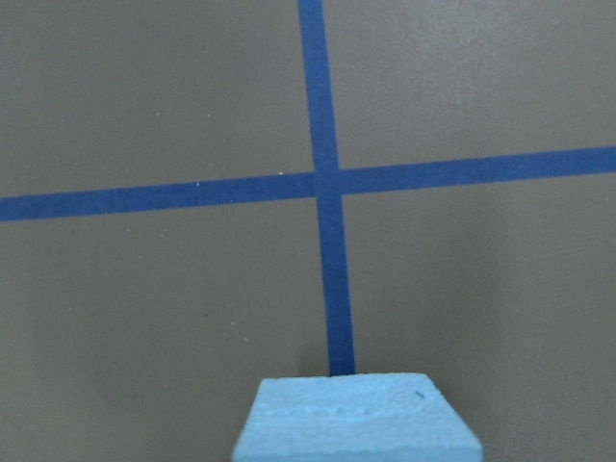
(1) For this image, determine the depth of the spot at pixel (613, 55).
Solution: Around 16.9 cm
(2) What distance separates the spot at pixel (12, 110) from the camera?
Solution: Around 18.4 cm
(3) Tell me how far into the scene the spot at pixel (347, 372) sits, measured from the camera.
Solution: Around 16.8 cm
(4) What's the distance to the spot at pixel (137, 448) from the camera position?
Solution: Around 17.1 cm
